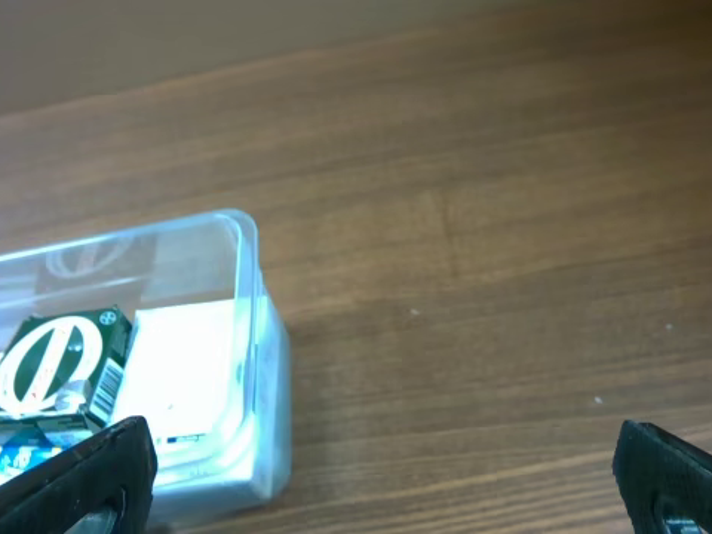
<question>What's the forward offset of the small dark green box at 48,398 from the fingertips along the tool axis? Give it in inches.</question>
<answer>4.6 inches forward.</answer>
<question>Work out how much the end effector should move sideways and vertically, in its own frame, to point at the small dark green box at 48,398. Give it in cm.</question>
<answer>Move 17.6 centimetres left and 8.9 centimetres down.</answer>
